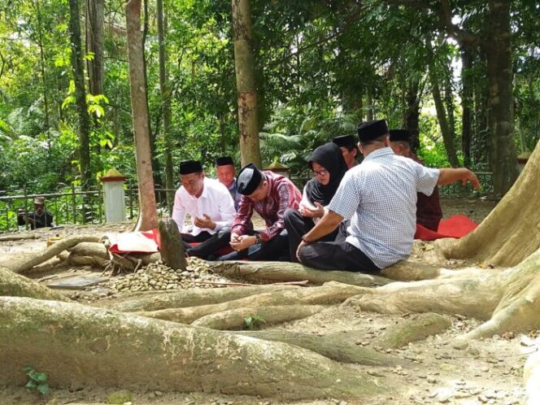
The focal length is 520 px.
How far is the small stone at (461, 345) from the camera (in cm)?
289.3
